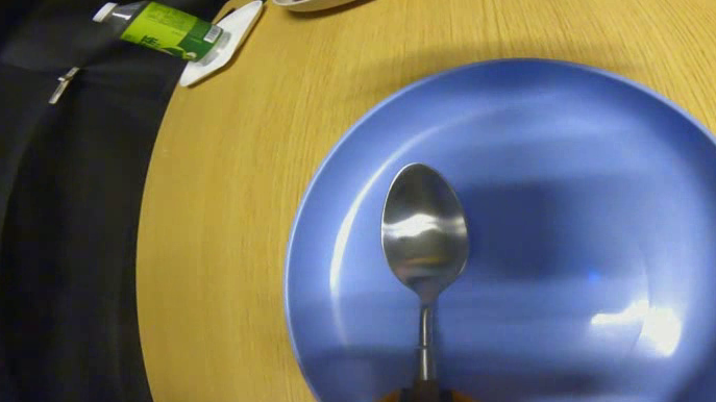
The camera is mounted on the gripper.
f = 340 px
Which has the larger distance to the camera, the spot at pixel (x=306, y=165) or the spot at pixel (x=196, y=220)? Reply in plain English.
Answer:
the spot at pixel (x=196, y=220)
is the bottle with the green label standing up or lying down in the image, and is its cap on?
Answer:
It appears tipped on its side in the image, with its white cap on.
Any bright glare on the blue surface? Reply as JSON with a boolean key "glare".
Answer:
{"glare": true}
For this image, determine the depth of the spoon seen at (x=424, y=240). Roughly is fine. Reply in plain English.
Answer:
It's roughly 14 centimeters from the lens.
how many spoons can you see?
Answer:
There is one spoon.
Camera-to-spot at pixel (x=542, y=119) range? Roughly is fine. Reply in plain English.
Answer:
Its depth is about 13 centimeters.
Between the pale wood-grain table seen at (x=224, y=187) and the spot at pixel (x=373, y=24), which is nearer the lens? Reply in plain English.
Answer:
The spot at pixel (x=373, y=24), by the look of it.
